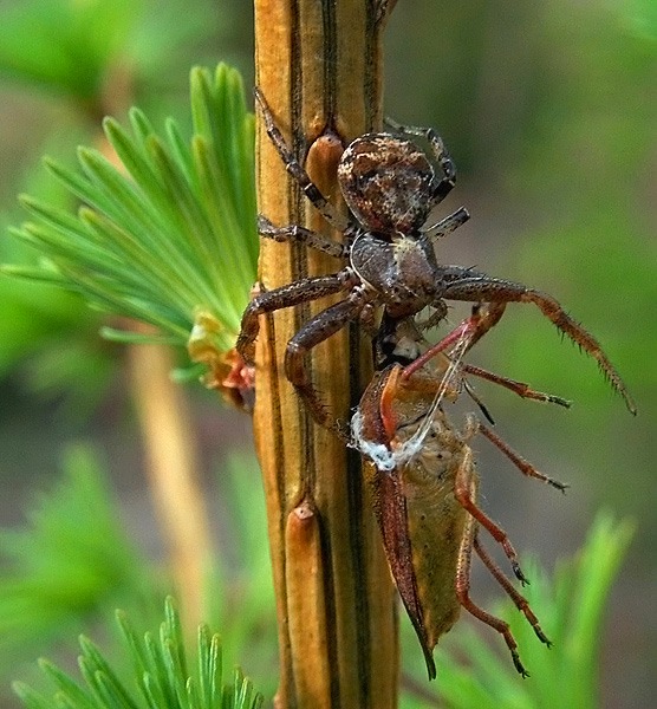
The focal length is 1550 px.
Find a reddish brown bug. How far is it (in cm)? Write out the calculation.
Position in the image: (437, 489)
Edge pixels: (423, 358), (434, 674)
Apparent size = √((434 - 423)² + (674 - 358)²) = 316 px
Real size ≈ 1.0 cm
Depth = focal length · real size / apparent size = 1550 · 1.0 / 316 = 4.9 cm
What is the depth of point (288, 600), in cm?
5.0
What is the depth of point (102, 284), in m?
0.054
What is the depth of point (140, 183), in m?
0.053
